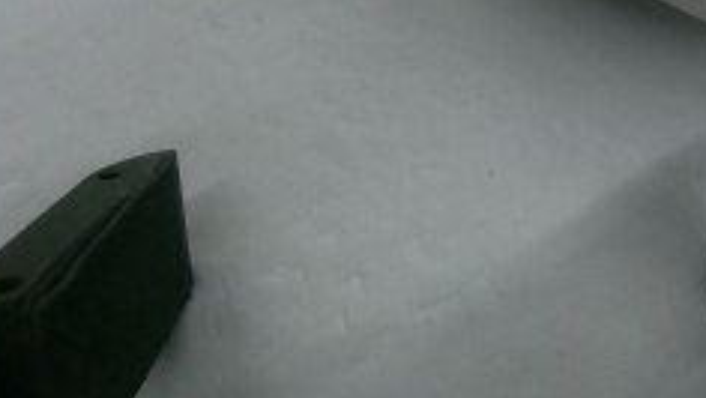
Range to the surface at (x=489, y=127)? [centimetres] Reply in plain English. I'd say 10.6 centimetres.
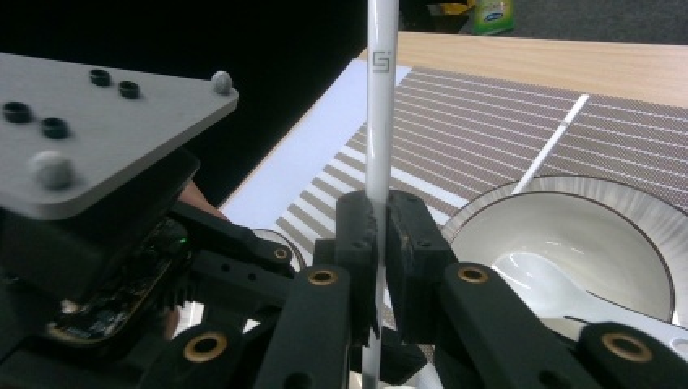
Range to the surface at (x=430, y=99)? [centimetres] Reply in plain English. I'd say 43.6 centimetres.
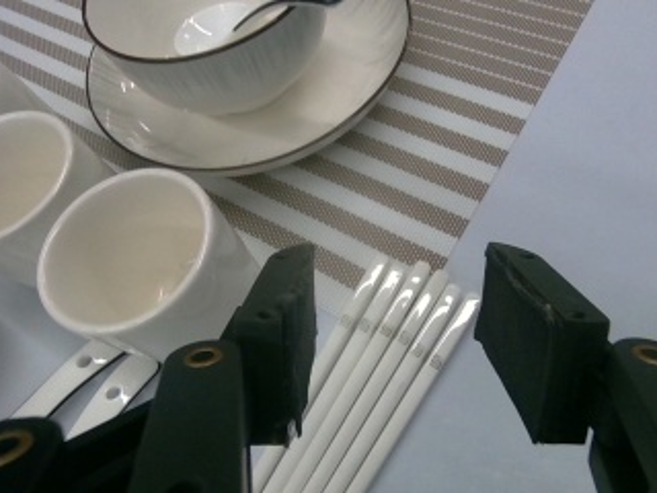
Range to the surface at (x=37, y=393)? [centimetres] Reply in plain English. I'd say 19.9 centimetres.
